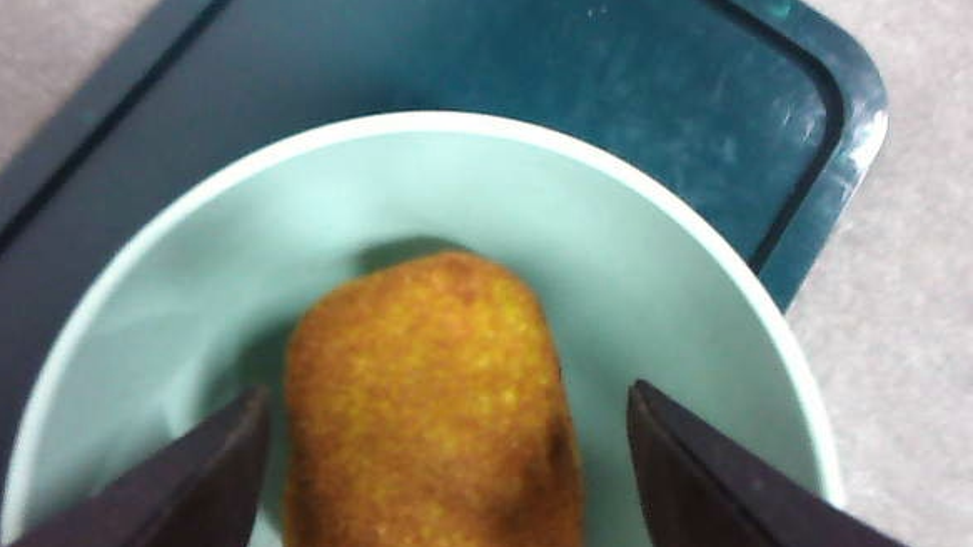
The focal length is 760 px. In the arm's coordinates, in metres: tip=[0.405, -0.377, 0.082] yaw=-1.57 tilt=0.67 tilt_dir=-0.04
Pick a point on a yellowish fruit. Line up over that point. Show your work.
Yellowish fruit: pixel (433, 446)
Going straight down, the gripper lands at: (457, 406)
Gap right in the picture ≈ -0.004 m
Gap up in the picture ≈ -0.006 m
Picture right, in the arm's axes = (cos(yaw), sin(yaw)) = (cos(-1.57), sin(-1.57)) = (0.001, -1.000)
Picture up, in the arm's axes = (-sin(yaw), cos(yaw)) = (1.000, 0.001)
Move = gap right × picture right + gap up × picture up = -0.004 × (0.001, -1.000) + (-0.006) × (1.000, 0.001) = (-0.006, 0.004) m
Target = tip + move = (0.405, -0.377) + (-0.006, 0.004) = (0.399, -0.373) m
Distance to move = √((-0.006)² + 0.004²) = 0.007 m
Already lined up (within 0.02 m)? 0.007 < 0.02, so yes
